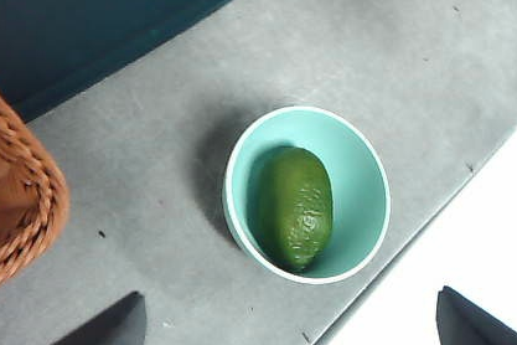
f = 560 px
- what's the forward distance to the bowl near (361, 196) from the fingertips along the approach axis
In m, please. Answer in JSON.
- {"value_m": 0.272}
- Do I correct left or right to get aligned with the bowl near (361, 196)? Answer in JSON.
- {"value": "right"}
